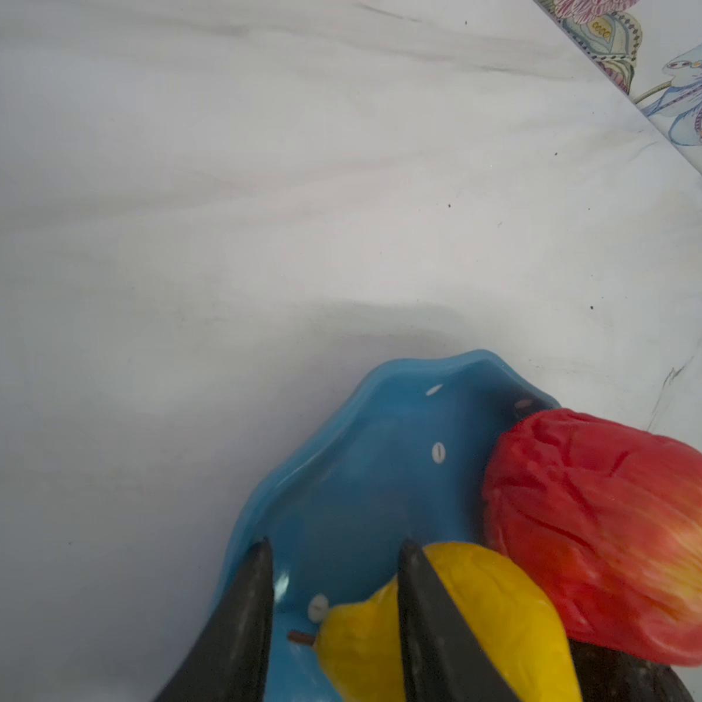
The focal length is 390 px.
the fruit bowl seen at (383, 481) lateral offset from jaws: right: 15 millimeters
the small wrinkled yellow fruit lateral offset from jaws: right: 39 millimeters
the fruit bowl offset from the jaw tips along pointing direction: 36 millimeters
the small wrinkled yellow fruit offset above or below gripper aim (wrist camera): down: 3 millimeters
